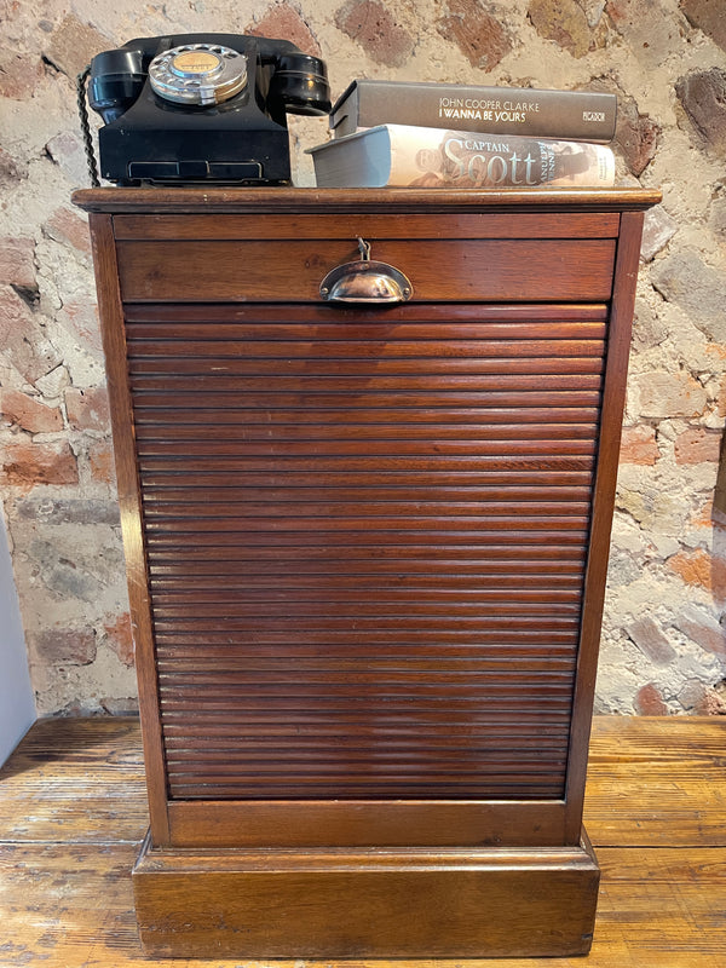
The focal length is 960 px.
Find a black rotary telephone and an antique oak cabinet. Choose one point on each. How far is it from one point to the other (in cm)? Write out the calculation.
Black rotary telephone: at (200, 109), depth ≈ 85.2 cm
Antique oak cabinet: at (364, 557), depth ≈ 93.0 cm
Difference across the image ≈ 43.0 cm
Depth difference = 93.0 − 85.2 = 7.8 cm
Straight-line distance = √(difference across the image² + depth difference²) = √(43.0² + 7.8²) = 43.7 cm
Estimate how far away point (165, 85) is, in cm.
85.0
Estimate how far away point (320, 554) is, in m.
0.930
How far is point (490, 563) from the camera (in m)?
0.934
